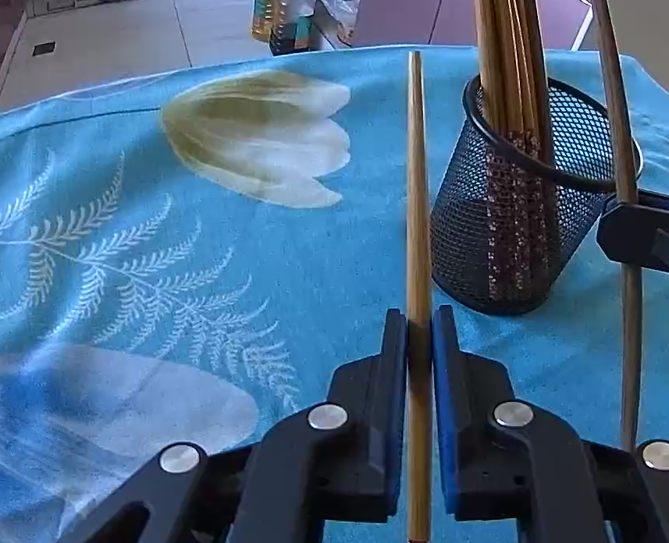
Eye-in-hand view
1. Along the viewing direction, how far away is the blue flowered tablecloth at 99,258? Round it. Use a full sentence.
The blue flowered tablecloth at 99,258 has a depth from the camera of 23 cm.
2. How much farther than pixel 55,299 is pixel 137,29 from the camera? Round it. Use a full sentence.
Pixel 137,29 is more remote from the camera than pixel 55,299 by 155 cm.
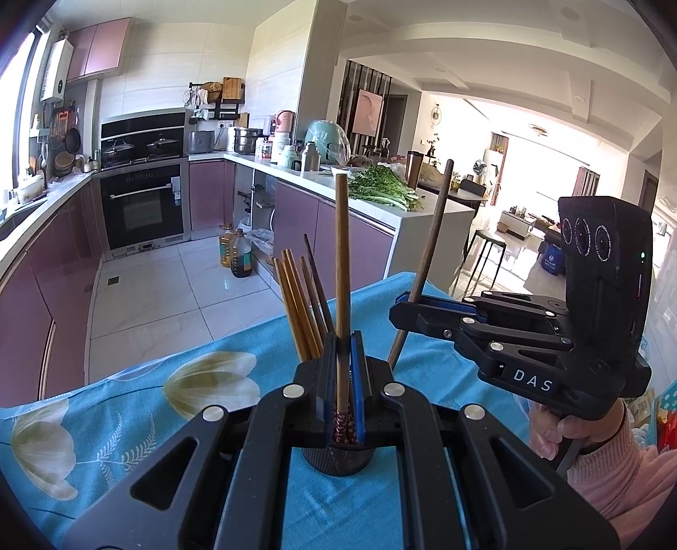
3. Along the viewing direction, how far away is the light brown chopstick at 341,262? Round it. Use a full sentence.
The light brown chopstick at 341,262 has a depth from the camera of 13 cm.
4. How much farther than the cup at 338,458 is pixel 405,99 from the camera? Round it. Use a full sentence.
Pixel 405,99 is more remote from the camera than the cup at 338,458 by 349 cm.
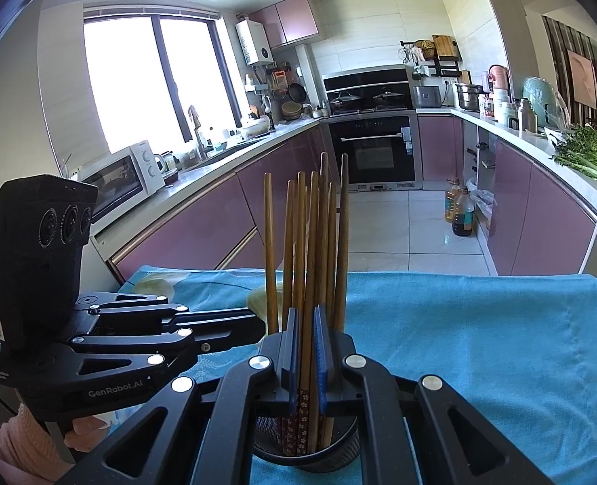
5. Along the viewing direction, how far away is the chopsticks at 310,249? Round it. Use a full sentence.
The chopsticks at 310,249 has a depth from the camera of 14 cm.
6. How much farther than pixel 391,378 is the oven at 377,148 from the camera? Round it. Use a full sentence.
The oven at 377,148 is more remote from the camera than pixel 391,378 by 204 cm.
